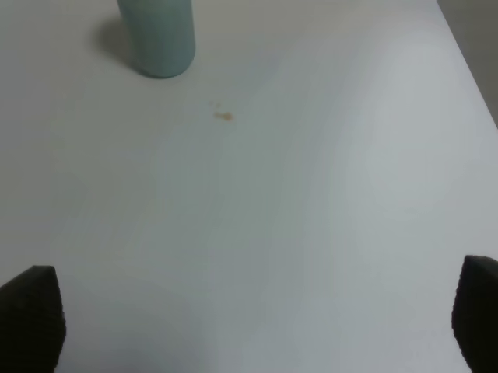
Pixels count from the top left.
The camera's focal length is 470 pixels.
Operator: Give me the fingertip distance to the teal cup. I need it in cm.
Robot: 36.9 centimetres
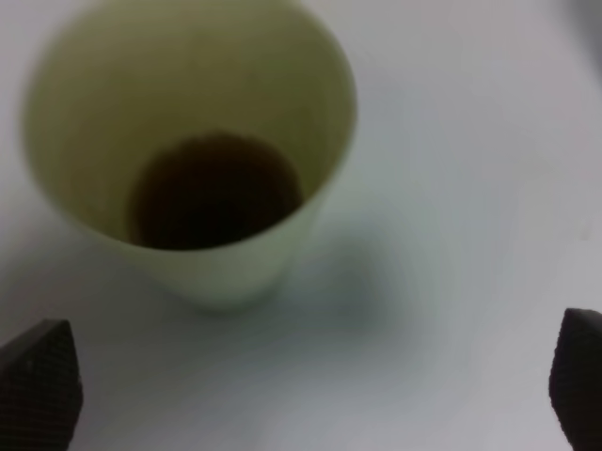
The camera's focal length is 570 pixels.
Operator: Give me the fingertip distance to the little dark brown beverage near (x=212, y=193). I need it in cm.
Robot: 11.1 centimetres
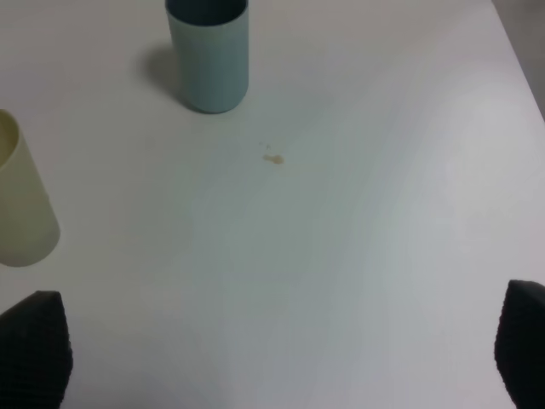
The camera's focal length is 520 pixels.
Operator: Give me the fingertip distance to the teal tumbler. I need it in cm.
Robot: 35.3 centimetres
